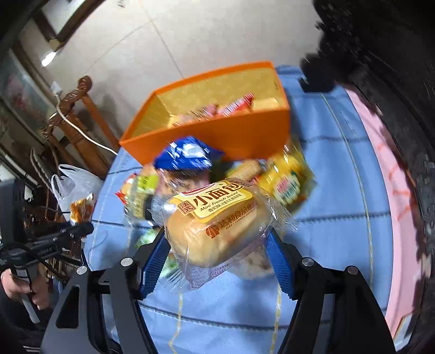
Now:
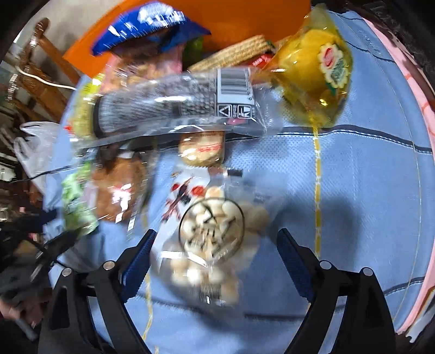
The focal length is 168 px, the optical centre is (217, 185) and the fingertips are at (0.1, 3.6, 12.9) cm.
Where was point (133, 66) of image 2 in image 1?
[180, 180]
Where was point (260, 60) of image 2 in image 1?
[254, 180]
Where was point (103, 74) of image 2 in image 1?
[157, 174]
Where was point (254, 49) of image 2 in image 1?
[252, 171]
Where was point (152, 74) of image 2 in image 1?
[192, 187]
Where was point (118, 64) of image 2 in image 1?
[170, 175]
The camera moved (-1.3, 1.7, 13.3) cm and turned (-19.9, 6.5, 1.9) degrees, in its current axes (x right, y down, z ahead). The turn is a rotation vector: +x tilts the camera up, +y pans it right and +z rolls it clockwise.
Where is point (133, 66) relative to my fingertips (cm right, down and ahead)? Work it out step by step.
In image 1: (180, 180)
Lens distortion: too large to triangulate
Depth by eye ≈ 11.5 cm
Right of the camera ≈ -8.1 cm
Down from the camera ≈ -11.4 cm
Offset = (right, down, depth) − fingertips = (-8.1, -11.4, 11.5) − (0.1, 3.6, 12.9) = (-8.2, -15.0, -1.4) cm
Between the fingers? no
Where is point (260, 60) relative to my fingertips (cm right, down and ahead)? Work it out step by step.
In image 1: (254, 180)
Lens distortion: too large to triangulate
Depth by eye ≈ 12.1 cm
Right of the camera ≈ 4.1 cm
Down from the camera ≈ -11.8 cm
Offset = (right, down, depth) − fingertips = (4.1, -11.8, 12.1) − (0.1, 3.6, 12.9) = (4.0, -15.4, -0.8) cm
Between the fingers? no
